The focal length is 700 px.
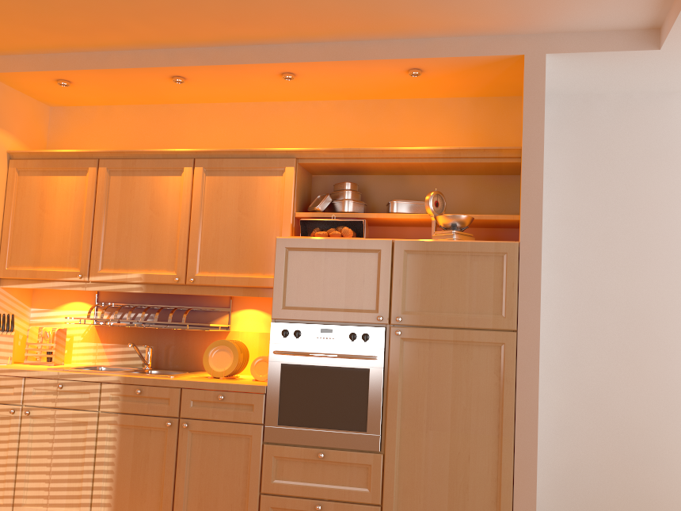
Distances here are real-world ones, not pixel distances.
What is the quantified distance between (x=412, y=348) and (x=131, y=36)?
2146mm

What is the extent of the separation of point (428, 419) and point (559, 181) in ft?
4.98

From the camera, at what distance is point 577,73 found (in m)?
3.54

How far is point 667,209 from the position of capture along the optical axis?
12.1ft

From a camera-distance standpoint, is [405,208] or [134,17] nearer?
[134,17]

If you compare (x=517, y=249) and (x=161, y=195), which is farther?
(x=161, y=195)

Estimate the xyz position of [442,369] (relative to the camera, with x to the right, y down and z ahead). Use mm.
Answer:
(478, 535, 3279)

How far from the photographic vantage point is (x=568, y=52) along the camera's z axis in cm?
330

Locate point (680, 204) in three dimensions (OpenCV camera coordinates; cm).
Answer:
(180, -27, 366)

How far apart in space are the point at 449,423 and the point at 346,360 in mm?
569

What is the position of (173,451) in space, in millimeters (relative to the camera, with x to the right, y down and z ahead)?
(-837, 979, 3539)

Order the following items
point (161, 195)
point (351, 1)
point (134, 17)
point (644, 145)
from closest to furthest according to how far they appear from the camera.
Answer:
point (351, 1) → point (134, 17) → point (644, 145) → point (161, 195)

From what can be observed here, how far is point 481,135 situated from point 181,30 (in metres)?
1.70

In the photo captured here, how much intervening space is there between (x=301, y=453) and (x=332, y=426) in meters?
0.20

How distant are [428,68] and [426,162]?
0.48 metres

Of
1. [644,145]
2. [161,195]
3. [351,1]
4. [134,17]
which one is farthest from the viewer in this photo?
[161,195]

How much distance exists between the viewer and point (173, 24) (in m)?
3.49

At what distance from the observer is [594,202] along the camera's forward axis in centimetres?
377

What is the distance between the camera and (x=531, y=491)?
312 cm

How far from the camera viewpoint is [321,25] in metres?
3.39

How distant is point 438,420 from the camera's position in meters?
3.26

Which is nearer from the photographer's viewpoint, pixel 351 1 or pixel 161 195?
pixel 351 1

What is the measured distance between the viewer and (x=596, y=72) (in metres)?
3.51
